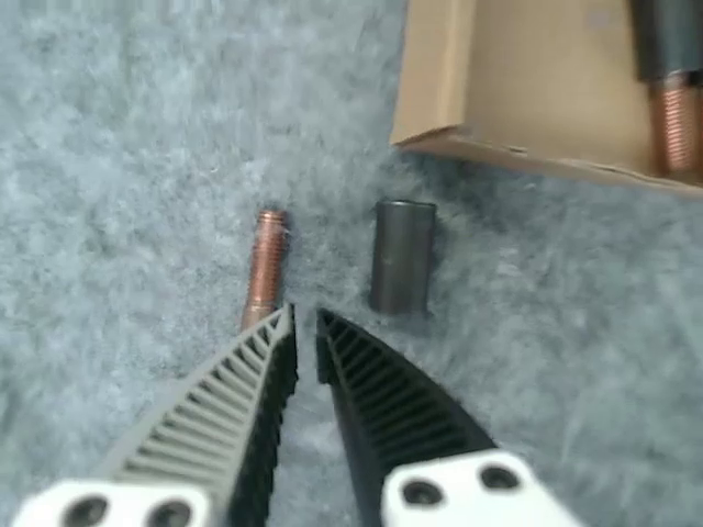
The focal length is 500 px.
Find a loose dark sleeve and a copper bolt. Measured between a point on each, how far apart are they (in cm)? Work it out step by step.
Loose dark sleeve: pixel (402, 255), depth ≈ 14.9 cm
Copper bolt: pixel (267, 270), depth ≈ 15.0 cm
Gap across the image ≈ 4.1 cm
Depth gap = 15.0 - 14.9 = 0.1 cm
Straight-line distance = √(gap across the image² + depth gap²) = √(4.1² + 0.1²) = 4.1 cm
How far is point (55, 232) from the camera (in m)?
0.147
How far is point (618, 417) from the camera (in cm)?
18.0
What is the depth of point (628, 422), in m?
0.181
